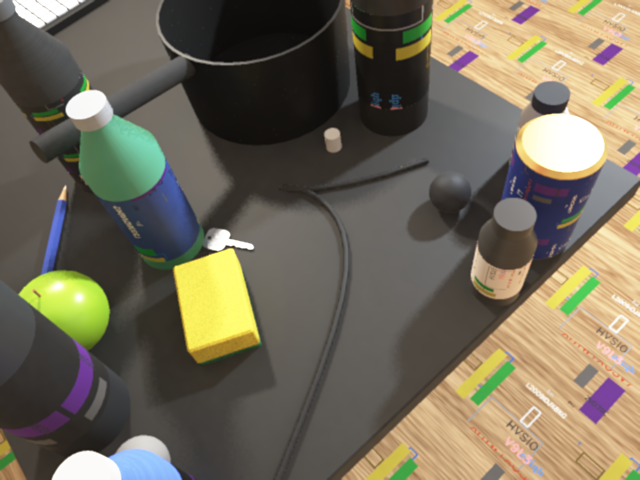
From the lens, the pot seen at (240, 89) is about 22.0 inches away.
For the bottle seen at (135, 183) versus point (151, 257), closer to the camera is the bottle seen at (135, 183).
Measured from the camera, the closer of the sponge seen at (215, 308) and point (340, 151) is the sponge seen at (215, 308).
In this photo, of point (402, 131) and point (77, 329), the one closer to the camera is point (77, 329).
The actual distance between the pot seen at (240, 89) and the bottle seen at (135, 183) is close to 6.5 inches.
